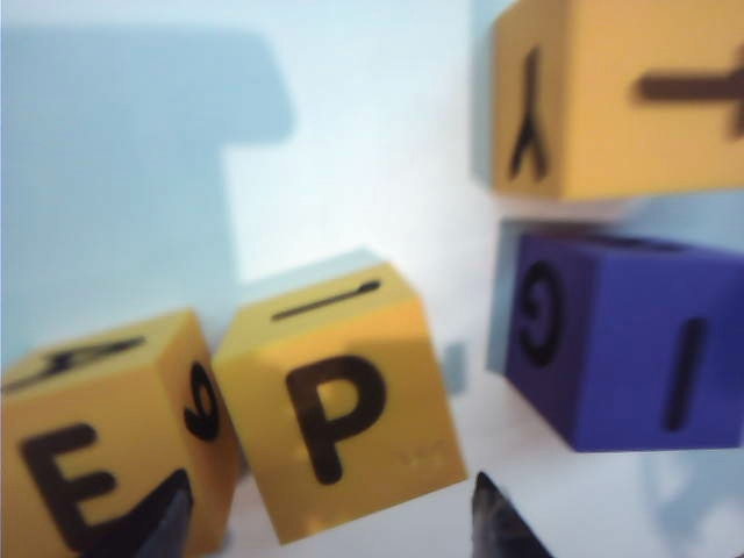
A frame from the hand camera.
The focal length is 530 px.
Out of the yellow block at (327, 371) and the purple block at (626, 336), the one positioned farther from the gripper's fingertips is the purple block.
Since the yellow-orange block at (109, 412) won't move, the yellow block at (327, 371) must go to the left in the image to meet it.
